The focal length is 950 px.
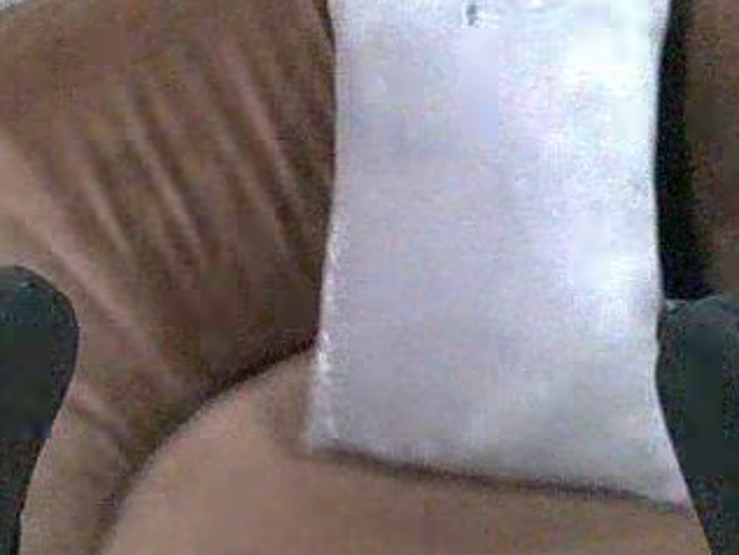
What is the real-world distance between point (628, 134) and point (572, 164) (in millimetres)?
41

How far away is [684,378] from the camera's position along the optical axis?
10.1 centimetres

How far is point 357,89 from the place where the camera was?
2.261 feet

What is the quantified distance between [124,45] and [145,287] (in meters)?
0.21

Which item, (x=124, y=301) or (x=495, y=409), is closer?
(x=495, y=409)

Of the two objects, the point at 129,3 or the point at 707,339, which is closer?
the point at 707,339

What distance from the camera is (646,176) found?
61.5 centimetres

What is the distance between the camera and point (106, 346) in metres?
0.77

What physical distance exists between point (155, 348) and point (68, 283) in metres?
0.10

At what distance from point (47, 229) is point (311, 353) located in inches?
9.93

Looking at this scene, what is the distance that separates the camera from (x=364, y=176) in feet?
2.20

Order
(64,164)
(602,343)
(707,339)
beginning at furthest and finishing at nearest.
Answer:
(64,164)
(602,343)
(707,339)

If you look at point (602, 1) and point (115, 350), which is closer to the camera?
point (602, 1)

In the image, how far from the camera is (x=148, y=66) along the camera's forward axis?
78.1 cm

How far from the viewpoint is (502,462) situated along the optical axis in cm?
62.4

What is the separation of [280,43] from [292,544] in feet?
1.33

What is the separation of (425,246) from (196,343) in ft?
0.91

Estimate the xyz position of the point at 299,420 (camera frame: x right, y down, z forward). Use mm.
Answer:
(-58, 117, 778)

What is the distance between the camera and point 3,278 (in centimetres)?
9.4

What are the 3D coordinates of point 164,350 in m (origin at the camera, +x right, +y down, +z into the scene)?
(-0.177, 0.063, 0.810)

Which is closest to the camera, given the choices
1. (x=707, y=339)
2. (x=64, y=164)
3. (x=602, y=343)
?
(x=707, y=339)

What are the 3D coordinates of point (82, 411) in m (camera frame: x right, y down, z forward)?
(-0.231, 0.108, 0.752)

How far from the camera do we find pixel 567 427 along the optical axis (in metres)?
0.60
